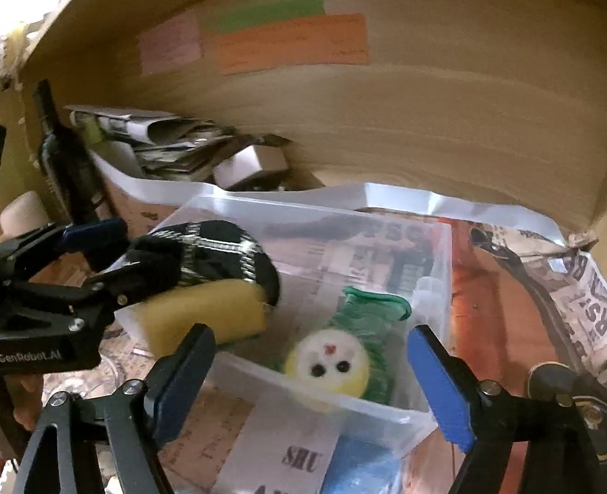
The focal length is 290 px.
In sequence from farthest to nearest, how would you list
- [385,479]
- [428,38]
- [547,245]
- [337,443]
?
1. [547,245]
2. [428,38]
3. [337,443]
4. [385,479]

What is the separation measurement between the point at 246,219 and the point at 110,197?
209mm

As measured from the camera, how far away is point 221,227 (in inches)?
8.13

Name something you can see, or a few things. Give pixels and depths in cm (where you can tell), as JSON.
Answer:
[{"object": "clear plastic bin", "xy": [414, 416]}, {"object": "yellow sponge", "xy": [206, 315], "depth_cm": 14.6}, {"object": "dark bottle", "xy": [63, 153]}]

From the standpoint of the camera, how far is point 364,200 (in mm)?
362

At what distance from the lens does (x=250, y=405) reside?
0.180 metres

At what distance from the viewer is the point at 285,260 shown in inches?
12.07

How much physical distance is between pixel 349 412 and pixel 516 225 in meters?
0.320

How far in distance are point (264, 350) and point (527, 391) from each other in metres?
0.221

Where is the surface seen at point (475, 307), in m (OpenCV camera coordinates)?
(0.163, 0.056, 0.231)

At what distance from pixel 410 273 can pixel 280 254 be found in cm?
14.0

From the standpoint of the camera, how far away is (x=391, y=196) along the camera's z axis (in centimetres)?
35.1

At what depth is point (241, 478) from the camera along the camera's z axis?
0.438 feet

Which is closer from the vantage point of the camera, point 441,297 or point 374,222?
point 441,297

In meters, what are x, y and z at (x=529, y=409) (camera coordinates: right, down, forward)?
(0.066, 0.048, 0.054)

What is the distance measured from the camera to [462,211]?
31.7 cm

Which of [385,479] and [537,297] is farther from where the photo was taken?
[537,297]

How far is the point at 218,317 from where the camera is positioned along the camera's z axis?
149 mm
